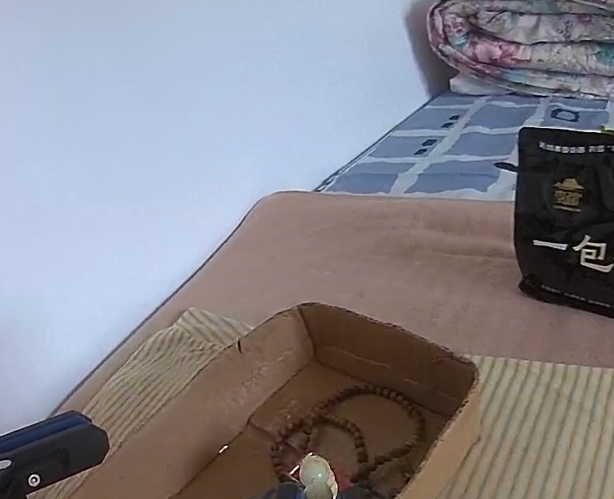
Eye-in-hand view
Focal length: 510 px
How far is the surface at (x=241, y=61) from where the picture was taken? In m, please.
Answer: 0.689 m.
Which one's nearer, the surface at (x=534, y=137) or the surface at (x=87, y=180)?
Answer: The surface at (x=534, y=137).
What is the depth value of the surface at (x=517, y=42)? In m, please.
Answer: 0.989 m.
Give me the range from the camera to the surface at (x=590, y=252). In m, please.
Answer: 0.373 m.
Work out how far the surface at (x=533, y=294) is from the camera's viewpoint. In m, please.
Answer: 0.423 m.
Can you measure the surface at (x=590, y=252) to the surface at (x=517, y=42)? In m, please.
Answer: 0.807 m.
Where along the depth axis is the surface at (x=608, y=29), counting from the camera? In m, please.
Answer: 0.865 m.
